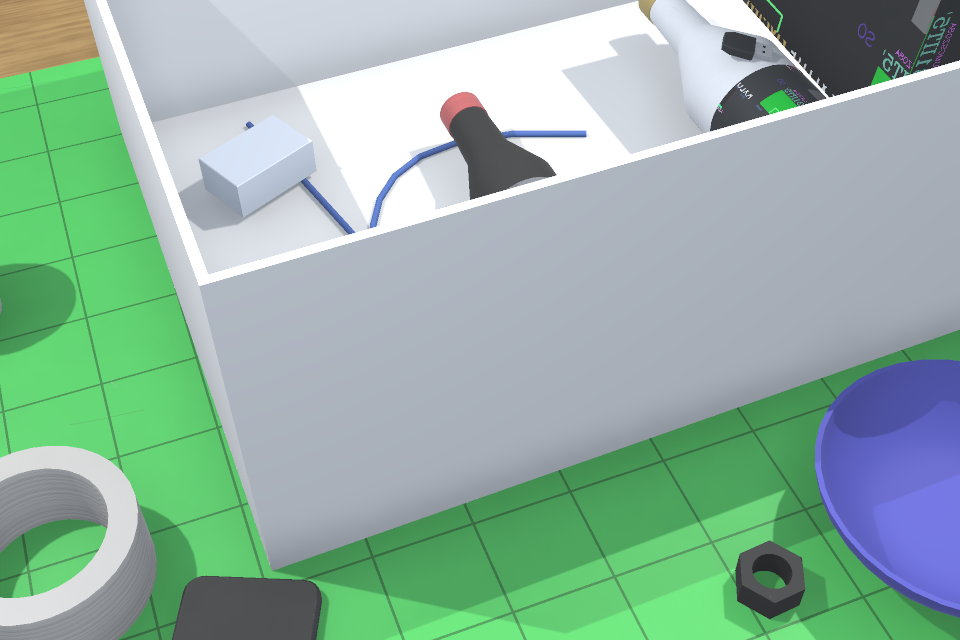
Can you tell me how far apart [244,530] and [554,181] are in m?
0.276

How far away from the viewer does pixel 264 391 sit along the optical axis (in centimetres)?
55.7

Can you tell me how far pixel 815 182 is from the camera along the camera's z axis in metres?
0.608

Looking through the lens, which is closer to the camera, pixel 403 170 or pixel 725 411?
pixel 725 411

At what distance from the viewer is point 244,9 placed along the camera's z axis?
0.873m

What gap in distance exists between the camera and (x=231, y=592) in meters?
0.642

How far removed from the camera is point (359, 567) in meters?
0.661

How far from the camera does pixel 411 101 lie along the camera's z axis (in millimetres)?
923

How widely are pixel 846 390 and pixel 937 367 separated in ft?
0.192

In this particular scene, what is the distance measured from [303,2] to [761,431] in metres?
0.445

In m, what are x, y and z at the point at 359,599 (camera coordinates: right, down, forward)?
(-0.063, 0.146, 0.648)

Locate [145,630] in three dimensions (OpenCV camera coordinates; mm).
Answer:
(-172, 160, 637)

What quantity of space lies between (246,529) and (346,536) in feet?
0.189

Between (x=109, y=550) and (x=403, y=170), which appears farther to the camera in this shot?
(x=403, y=170)

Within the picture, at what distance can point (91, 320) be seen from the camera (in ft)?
2.565

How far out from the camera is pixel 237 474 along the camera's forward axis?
0.702 m

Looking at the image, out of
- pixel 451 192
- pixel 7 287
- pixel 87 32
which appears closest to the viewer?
pixel 7 287
